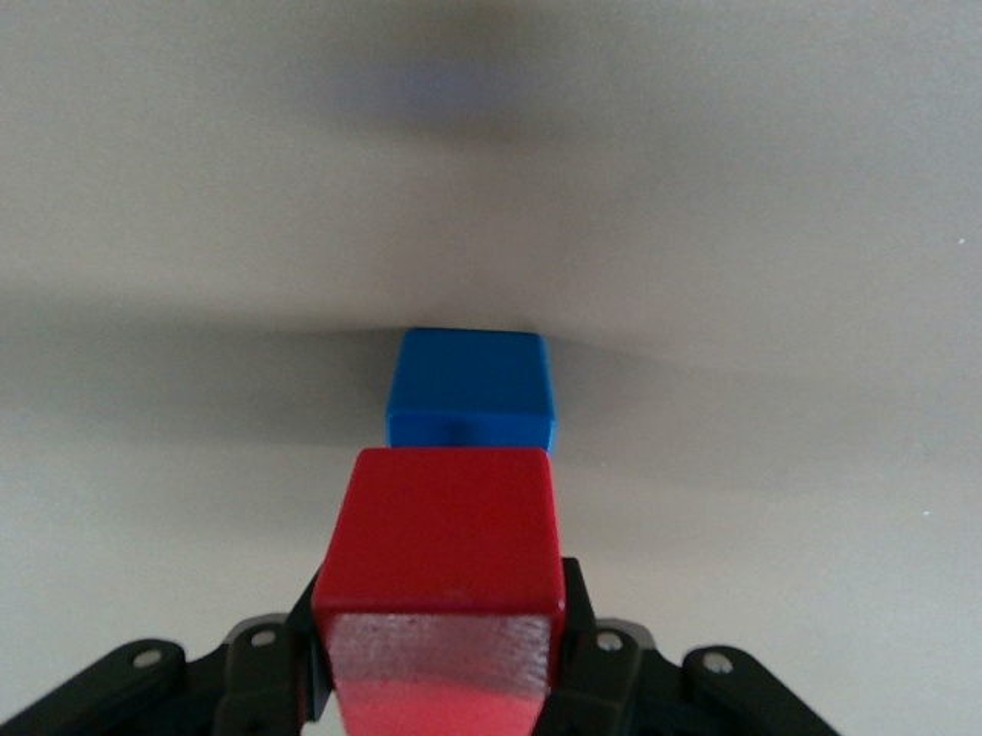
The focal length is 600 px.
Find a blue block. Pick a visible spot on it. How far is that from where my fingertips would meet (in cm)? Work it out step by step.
Where the fingertips would meet: at (456, 586), depth ≈ 16.4 cm
Blue block: at (468, 387), depth ≈ 18.3 cm
Forward = object depth − fingertip depth = 18.3 − 16.4 = 1.9 cm
Right of the fingertips ≈ 0.3 cm
Down from the fingertips ≈ -5.5 cm
Total distance = √(forward² + right² + down²) = √(1.9² + 0.3² + (-5.5)²) = 5.8 cm
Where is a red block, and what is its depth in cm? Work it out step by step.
Pixel: (441, 604)
Opposite edges: (315, 591), (563, 591)
Span in pixels = 563 − 315 = 248 px
Real span ≈ 4.9 cm
Depth = focal length × real span ÷ span in pixels = 600 × 4.9 ÷ 248 = 11.9 cm
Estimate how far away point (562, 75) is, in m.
0.165
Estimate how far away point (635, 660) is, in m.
0.110
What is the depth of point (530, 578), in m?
0.118
